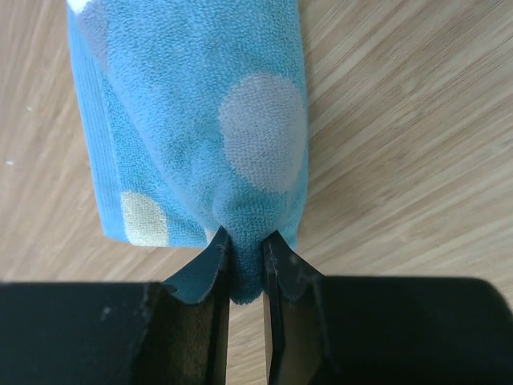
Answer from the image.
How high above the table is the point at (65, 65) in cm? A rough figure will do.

Its height is 0 centimetres.

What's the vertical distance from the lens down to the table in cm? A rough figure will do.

The camera is at 14 centimetres.

